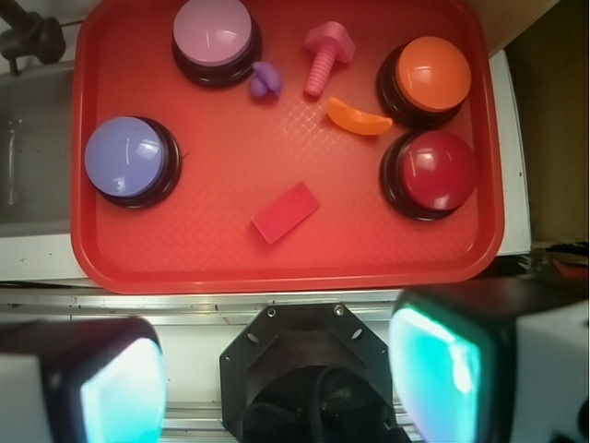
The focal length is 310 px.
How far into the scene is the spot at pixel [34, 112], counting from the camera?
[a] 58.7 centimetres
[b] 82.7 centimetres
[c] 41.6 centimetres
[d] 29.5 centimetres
[d] 29.5 centimetres
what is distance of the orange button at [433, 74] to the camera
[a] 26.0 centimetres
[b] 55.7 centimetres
[a] 26.0 centimetres
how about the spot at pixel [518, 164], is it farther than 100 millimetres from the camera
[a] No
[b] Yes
[b] Yes
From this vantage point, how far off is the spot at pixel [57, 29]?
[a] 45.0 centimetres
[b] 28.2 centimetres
[b] 28.2 centimetres
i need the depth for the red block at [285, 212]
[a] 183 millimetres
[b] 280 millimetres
[b] 280 millimetres
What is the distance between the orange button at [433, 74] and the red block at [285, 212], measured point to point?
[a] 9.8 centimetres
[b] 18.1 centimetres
[b] 18.1 centimetres
